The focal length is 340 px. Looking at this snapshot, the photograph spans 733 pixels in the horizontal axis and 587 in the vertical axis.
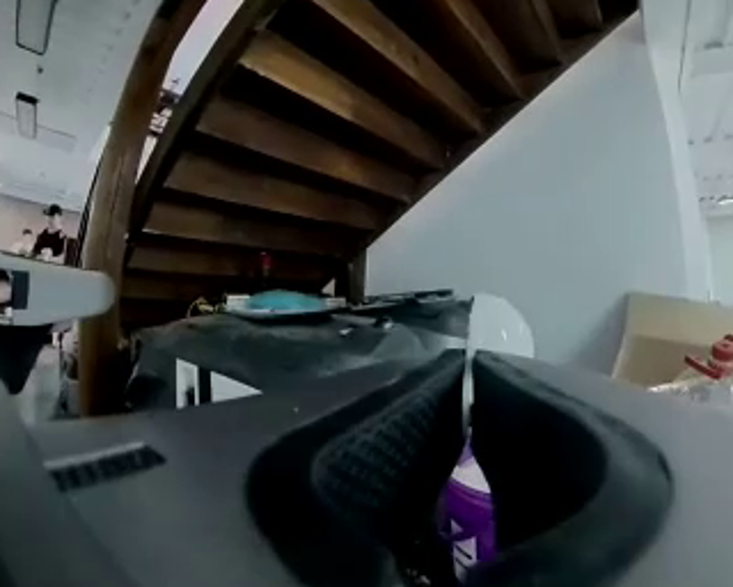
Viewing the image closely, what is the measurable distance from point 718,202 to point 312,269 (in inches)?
201.24

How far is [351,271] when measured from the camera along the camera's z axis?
2249 mm

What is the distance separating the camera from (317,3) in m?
0.759

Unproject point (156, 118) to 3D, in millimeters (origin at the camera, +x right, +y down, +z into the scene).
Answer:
(-1048, -742, 1493)

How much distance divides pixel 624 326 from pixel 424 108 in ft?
4.130

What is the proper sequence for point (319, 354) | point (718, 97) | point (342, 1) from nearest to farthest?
point (319, 354)
point (342, 1)
point (718, 97)

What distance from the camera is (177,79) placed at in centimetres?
130.9

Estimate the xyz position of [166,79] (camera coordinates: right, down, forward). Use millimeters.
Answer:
(-937, -839, 1310)

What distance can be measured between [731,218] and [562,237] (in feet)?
15.251

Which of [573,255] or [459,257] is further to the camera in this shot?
[459,257]

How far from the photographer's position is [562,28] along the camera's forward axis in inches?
43.98

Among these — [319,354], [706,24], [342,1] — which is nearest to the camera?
[319,354]

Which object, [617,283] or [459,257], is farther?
[459,257]

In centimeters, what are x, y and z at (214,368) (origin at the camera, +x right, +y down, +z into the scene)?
(-28.0, 14.2, 67.3)

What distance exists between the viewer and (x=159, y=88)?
125.9cm

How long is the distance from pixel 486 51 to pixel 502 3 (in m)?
0.204

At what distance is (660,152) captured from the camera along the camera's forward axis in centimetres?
106.6

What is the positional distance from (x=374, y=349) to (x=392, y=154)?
3.876 feet

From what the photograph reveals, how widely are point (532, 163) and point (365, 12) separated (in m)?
1.050

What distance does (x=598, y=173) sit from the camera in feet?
4.109

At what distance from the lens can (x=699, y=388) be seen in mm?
610

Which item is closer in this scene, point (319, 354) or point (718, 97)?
point (319, 354)

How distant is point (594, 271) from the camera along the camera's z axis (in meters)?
1.327
